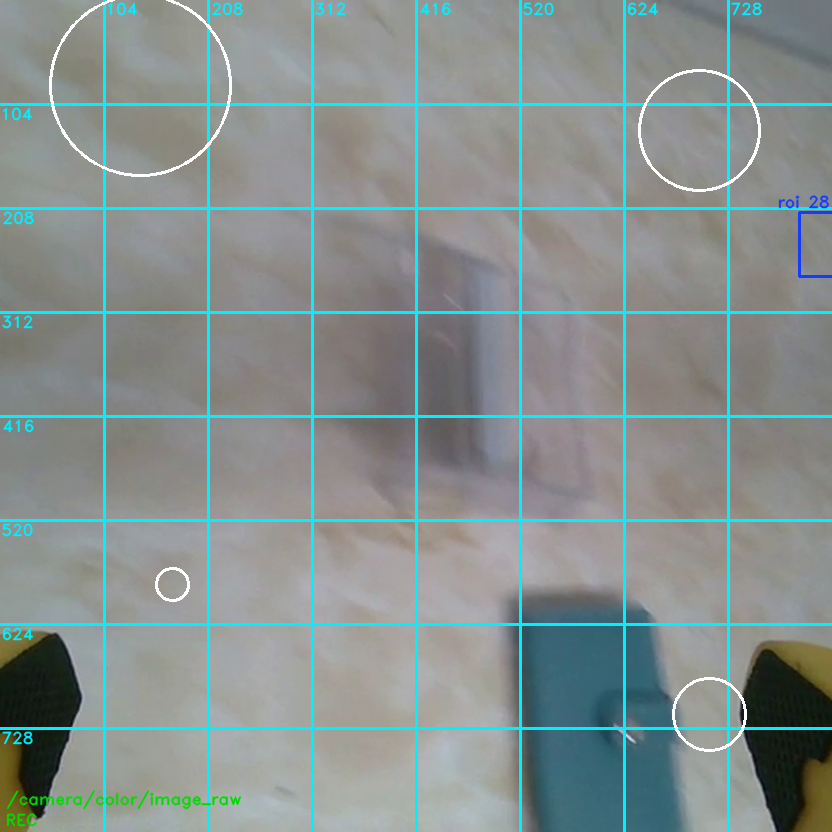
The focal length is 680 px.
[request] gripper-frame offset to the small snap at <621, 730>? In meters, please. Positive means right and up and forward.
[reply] [0.10, -0.19, 0.14]
